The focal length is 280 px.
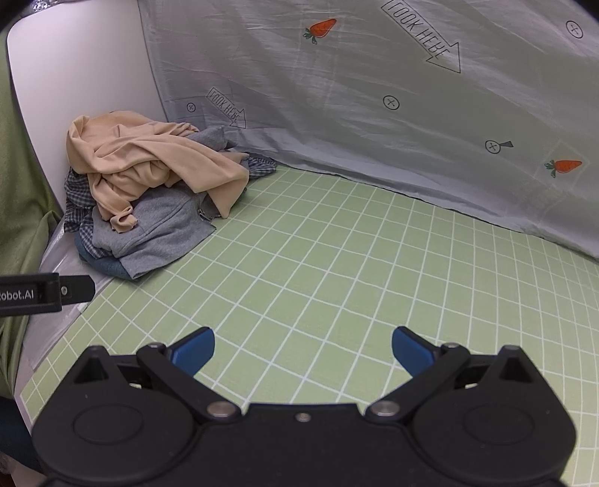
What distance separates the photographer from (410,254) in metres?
0.38

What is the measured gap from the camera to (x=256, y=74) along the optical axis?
1.623 feet

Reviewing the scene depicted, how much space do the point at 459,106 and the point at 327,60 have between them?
246mm

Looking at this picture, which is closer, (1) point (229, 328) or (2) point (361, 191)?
(1) point (229, 328)

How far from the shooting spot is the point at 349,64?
0.40 m

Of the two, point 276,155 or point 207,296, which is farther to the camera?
point 276,155

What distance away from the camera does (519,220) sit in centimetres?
41.1

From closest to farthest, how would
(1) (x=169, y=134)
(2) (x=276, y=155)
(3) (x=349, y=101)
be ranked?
1. (1) (x=169, y=134)
2. (3) (x=349, y=101)
3. (2) (x=276, y=155)

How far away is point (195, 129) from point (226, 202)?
17.9cm

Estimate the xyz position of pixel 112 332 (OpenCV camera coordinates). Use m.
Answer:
(-0.260, 0.098, 0.302)

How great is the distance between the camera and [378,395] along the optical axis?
0.24m

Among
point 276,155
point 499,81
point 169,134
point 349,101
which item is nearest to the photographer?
point 499,81

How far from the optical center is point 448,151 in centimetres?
42.7

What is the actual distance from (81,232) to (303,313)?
445 mm

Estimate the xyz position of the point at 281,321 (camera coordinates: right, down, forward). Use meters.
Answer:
(-0.028, 0.070, 0.313)

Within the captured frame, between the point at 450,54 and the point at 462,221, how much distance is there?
0.937 ft

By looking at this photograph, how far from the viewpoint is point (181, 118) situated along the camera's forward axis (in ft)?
2.19

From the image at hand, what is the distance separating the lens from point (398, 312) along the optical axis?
31.3 centimetres

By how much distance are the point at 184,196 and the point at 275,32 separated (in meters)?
0.36

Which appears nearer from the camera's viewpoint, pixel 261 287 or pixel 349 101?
pixel 261 287

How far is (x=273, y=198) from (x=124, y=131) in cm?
31.6

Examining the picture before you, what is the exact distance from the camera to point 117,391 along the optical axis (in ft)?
0.17

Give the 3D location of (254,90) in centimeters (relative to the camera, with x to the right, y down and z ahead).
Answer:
(-11.3, -37.5, 53.0)
